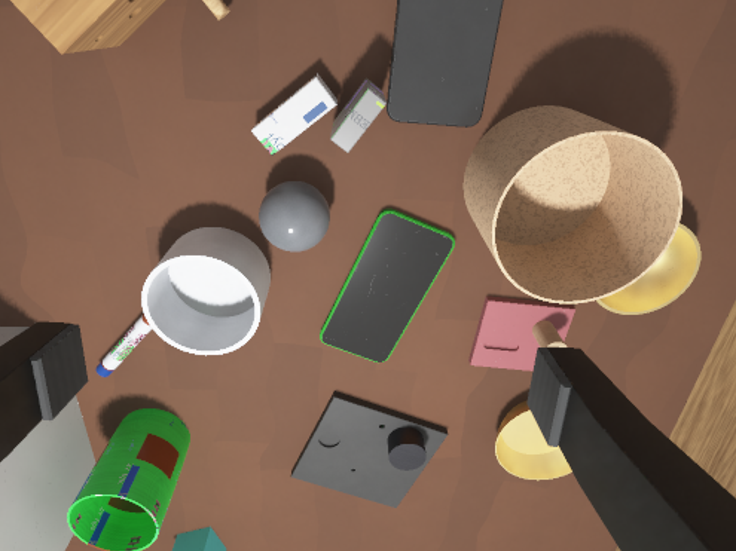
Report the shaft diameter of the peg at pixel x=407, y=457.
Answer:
Approximately 3.9 cm
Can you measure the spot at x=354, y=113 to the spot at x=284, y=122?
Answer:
Approximately 6.5 cm
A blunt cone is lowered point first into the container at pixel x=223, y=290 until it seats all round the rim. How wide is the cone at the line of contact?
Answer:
Approximately 8.7 cm
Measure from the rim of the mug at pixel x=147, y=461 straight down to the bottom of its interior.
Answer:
Approximately 10.2 cm
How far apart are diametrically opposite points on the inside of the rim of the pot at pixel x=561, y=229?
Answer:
Approximately 11.8 cm
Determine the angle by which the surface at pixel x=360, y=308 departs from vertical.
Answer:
Approximately 90°
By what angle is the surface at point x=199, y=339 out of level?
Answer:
Approximately 90°
